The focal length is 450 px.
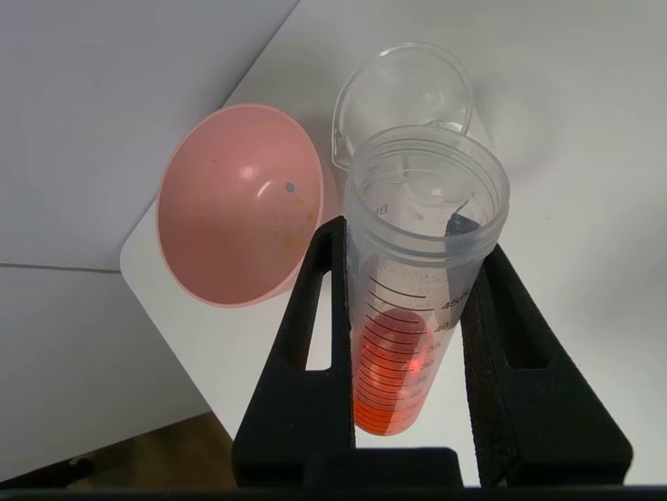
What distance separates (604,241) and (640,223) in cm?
2.4

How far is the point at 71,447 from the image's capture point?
727 millimetres

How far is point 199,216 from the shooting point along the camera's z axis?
15.22 inches

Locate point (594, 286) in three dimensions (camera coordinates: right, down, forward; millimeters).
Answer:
(174, 24, 286)

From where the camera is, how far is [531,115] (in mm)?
315

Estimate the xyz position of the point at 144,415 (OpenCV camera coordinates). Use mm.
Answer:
(-339, 296, 828)

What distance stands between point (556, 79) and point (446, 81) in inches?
4.54

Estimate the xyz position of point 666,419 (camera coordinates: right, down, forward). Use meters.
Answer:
(0.205, 0.104, 0.261)

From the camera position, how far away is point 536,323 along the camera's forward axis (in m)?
0.09

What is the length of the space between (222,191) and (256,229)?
0.145 feet

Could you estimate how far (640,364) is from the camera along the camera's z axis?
0.27 meters

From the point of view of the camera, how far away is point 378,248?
9.5cm

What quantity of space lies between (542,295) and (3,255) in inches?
17.35

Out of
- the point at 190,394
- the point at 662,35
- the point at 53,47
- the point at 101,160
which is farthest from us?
the point at 190,394

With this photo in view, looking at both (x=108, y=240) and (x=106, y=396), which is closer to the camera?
(x=108, y=240)

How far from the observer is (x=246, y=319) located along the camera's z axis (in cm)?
41.5

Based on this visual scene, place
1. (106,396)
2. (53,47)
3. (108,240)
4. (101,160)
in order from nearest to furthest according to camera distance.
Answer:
(53,47) → (101,160) → (108,240) → (106,396)

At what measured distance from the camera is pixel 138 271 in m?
0.48

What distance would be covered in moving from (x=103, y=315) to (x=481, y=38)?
50.2cm

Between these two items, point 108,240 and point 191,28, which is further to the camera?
point 108,240

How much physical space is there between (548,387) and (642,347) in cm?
25.8

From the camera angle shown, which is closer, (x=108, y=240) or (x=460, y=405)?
(x=460, y=405)

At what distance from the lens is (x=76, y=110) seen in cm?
35.5
